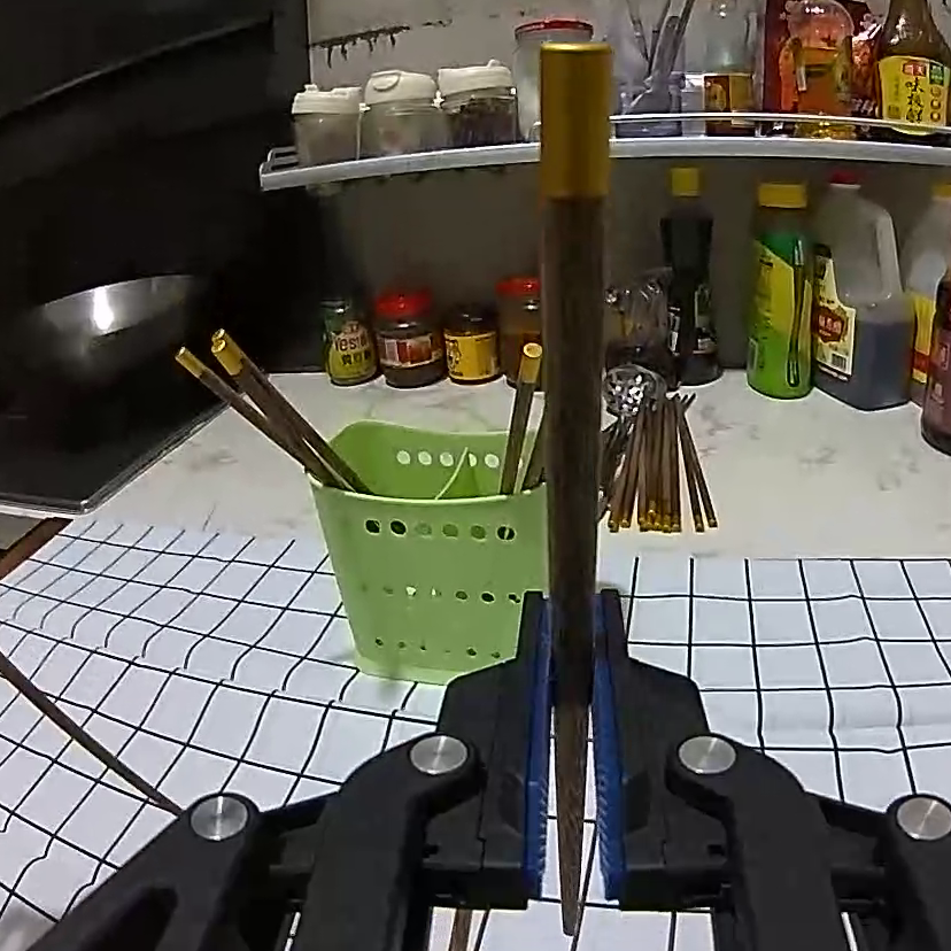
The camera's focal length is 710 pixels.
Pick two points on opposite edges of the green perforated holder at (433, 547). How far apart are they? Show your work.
Actual size ≈ 15.3 cm
Edge pixels: (425, 429), (431, 683)
Apparent size = √((431 − 425)² + (683 − 429)²) = 254 px
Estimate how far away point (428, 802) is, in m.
0.072
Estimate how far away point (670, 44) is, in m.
0.651
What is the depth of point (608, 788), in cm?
7.7
